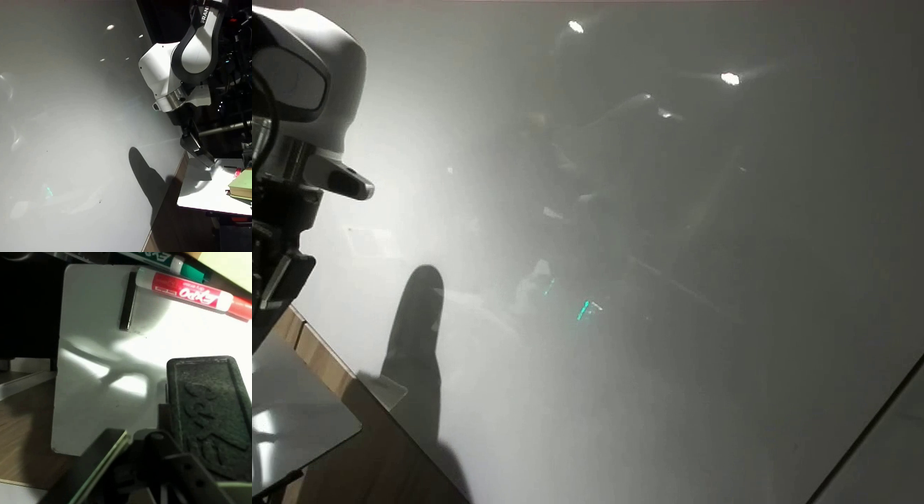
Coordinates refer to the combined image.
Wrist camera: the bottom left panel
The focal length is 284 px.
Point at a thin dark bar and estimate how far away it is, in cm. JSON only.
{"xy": [128, 303], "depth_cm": 29.8}
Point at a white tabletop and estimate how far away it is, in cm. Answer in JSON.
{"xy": [88, 414], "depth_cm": 30.0}
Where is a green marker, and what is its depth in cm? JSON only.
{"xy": [192, 271], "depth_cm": 28.4}
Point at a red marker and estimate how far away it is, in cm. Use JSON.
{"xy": [185, 291], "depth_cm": 27.9}
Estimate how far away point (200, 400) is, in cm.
16.2
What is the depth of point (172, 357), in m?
0.291
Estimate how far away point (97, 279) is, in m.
0.305
